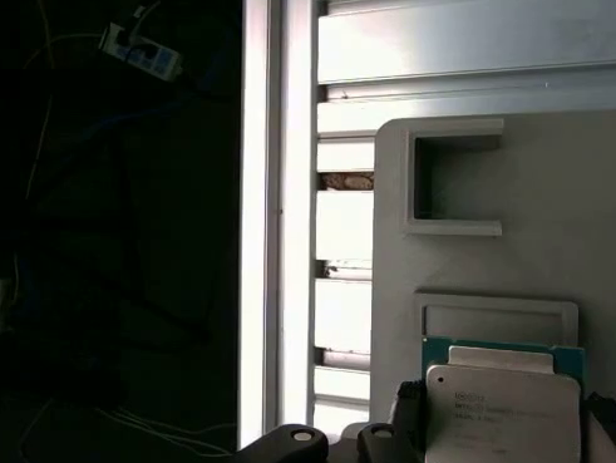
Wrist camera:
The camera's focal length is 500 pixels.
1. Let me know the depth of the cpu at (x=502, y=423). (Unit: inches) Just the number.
6.0
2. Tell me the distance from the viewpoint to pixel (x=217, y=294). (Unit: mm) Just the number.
1133
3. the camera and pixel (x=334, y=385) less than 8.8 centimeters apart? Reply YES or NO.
NO
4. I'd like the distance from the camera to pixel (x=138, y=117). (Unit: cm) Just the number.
120.8
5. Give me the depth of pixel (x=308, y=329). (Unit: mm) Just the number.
211
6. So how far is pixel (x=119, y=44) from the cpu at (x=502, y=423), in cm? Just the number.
131.6
